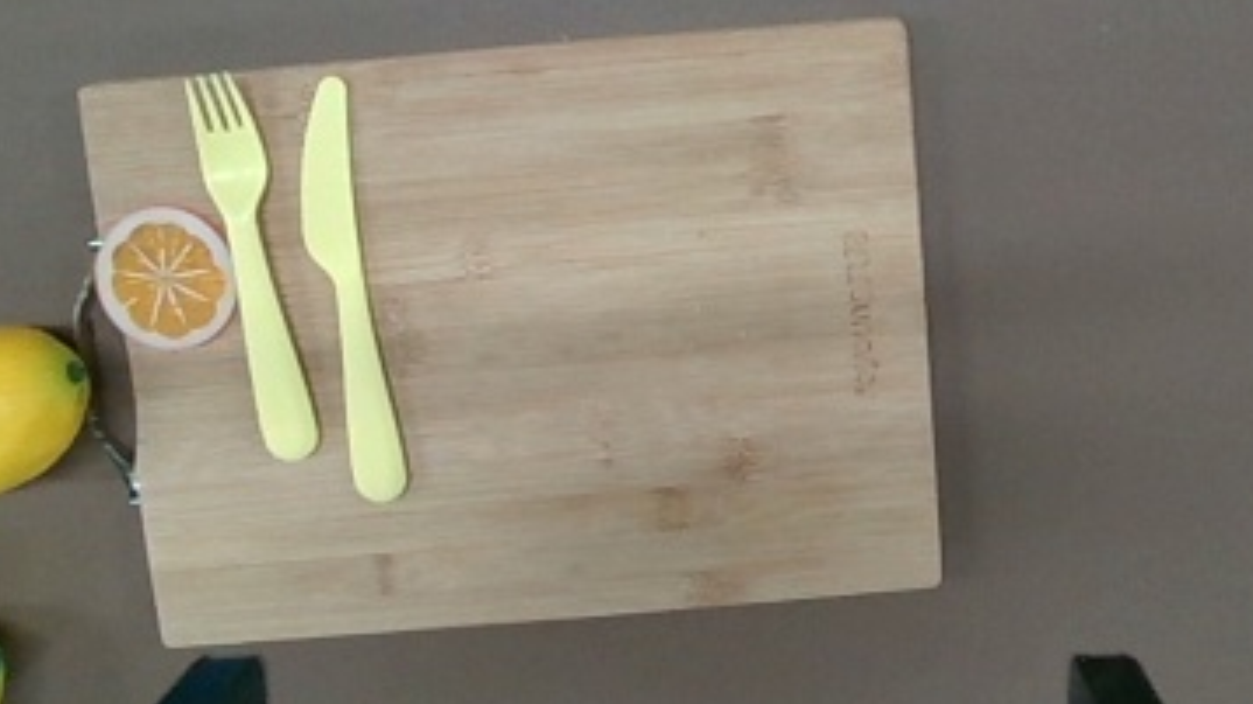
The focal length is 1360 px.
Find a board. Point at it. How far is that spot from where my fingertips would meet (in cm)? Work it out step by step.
Where the fingertips would meet: at (671, 685), depth ~ 16.4 cm
Board: at (537, 334), depth ~ 55.2 cm
Ahead = object depth - fingertip depth = 55.2 - 16.4 = 38.8 cm
Right of the fingertips ~ -7.9 cm
Down from the fingertips ~ 0.3 cm
Total distance = sqrt(ahead**2 + right**2 + down**2) = sqrt(38.8**2 + (-7.9)**2 + 0.3**2) = 39.6 cm
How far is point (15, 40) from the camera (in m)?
0.545
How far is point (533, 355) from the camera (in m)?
0.553
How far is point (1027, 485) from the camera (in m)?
0.577
